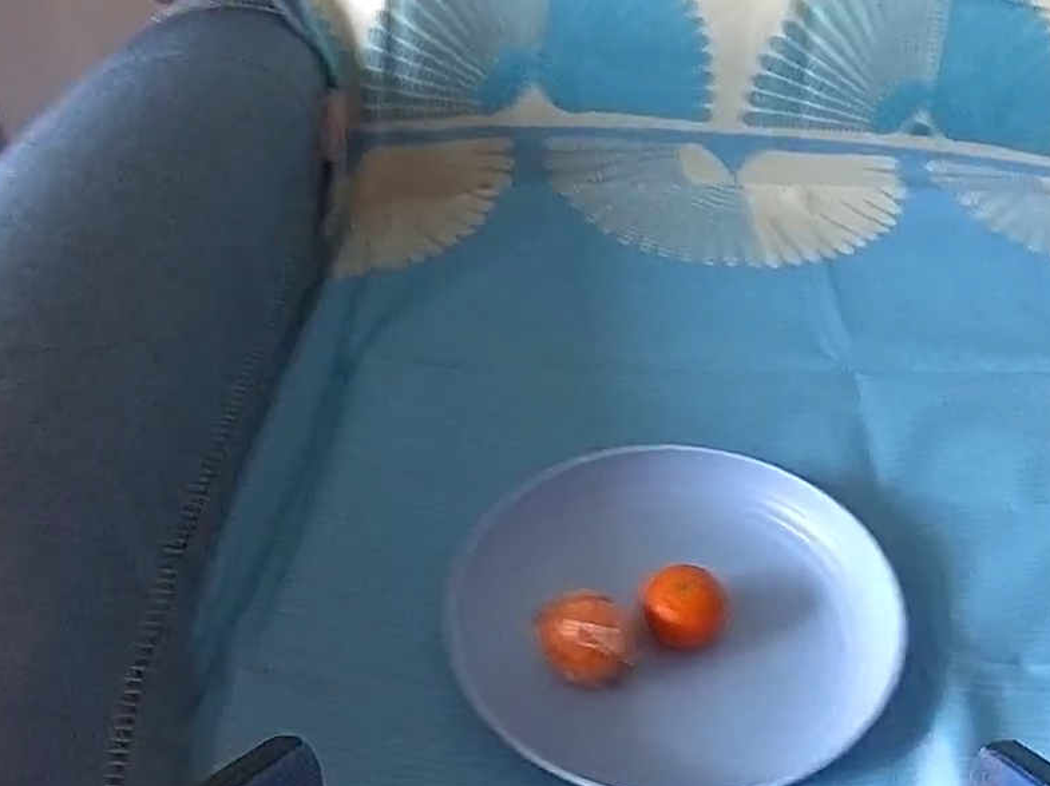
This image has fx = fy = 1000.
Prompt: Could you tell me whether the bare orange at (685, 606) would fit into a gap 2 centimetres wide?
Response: no

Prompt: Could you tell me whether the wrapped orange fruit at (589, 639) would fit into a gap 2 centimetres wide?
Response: no

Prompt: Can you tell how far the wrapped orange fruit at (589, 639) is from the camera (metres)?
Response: The wrapped orange fruit at (589, 639) sits about 0.394 metres away.

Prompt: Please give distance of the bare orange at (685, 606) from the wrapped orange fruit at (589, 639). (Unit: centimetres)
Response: roughly 4.5 centimetres

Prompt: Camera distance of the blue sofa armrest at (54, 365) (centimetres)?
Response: Roughly 35.5 centimetres.

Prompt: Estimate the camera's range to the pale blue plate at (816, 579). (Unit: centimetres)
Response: It's 45.1 centimetres away.

